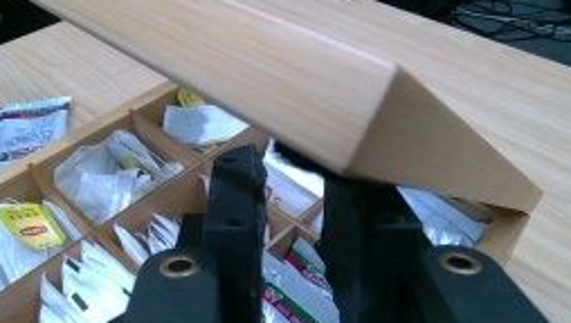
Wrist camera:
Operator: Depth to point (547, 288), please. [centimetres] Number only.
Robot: 29.8
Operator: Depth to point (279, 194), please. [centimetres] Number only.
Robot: 26.6
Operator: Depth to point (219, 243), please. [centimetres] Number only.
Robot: 7.5
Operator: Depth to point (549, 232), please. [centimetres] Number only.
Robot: 33.0
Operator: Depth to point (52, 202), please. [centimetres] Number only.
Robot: 26.1
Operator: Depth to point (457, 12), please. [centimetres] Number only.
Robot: 229.2
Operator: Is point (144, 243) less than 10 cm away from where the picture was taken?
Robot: No.
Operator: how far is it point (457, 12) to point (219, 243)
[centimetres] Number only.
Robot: 245.9
